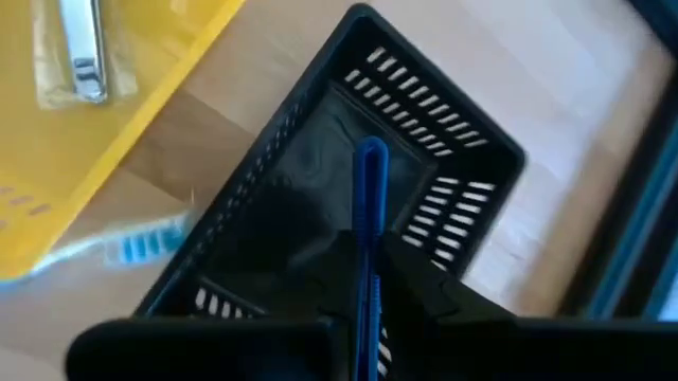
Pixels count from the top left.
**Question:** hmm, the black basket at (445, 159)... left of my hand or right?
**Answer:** right

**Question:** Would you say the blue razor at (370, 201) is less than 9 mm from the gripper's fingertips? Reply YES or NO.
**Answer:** NO

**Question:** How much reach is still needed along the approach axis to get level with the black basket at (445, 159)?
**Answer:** 9.6 cm

